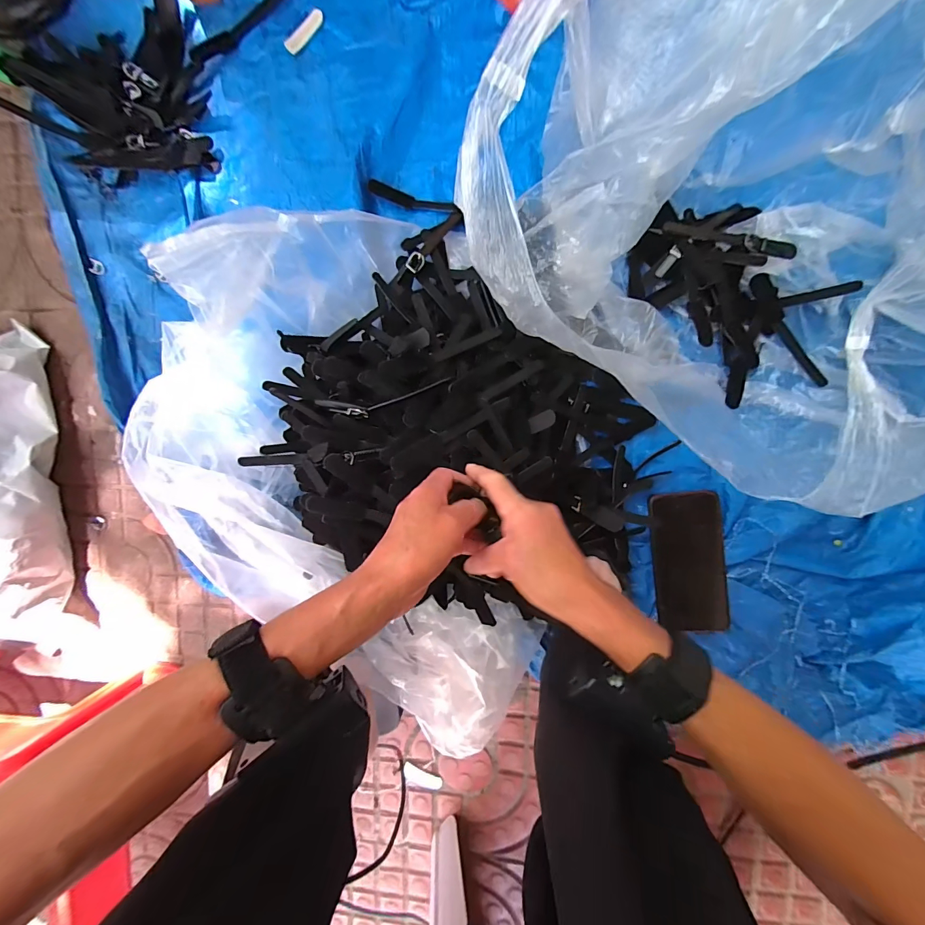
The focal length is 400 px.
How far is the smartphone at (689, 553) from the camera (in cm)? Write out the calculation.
Edges: (683, 492), (694, 632)
Actual span parallel to the image plane: about 16.5 cm
Span in pixels = sqrt((694 - 683)^2 + (632 - 492)^2) = 140 px
Distance from the camera = focal length * actual span / span in pixels = 400 * 16.5 / 140 = 47.1 cm
